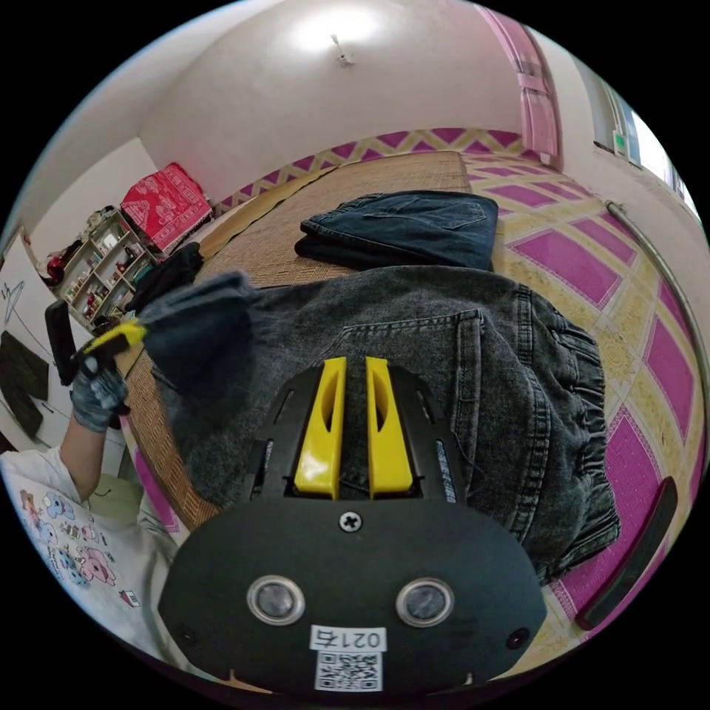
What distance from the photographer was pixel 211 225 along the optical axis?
5.238ft

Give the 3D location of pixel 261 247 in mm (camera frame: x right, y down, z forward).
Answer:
(-271, -315, 505)

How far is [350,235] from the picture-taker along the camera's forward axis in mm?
285

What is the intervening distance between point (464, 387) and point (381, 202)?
385 millimetres

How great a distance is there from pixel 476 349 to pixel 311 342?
16.2 cm

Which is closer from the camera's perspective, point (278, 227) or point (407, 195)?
point (407, 195)

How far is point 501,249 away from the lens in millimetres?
245

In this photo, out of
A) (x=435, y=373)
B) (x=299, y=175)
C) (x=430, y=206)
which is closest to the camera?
(x=435, y=373)

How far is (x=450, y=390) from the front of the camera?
138 mm

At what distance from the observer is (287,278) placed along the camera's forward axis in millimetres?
345

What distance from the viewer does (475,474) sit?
104mm

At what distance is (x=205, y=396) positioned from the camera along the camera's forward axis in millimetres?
238

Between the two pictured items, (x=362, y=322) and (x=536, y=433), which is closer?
(x=536, y=433)

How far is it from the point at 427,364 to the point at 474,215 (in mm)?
265

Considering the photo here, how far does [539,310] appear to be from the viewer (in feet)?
0.460

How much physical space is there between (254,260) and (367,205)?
30.6 cm

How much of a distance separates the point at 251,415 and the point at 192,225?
9.029 ft

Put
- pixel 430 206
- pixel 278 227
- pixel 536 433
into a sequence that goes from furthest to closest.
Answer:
pixel 278 227
pixel 430 206
pixel 536 433

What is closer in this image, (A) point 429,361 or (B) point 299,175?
(A) point 429,361

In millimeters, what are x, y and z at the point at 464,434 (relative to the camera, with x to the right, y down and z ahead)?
(67, 46, 116)

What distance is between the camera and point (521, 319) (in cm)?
14.5

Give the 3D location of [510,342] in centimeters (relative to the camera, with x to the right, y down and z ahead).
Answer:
(12.1, -1.4, 14.0)

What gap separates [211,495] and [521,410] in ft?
0.930
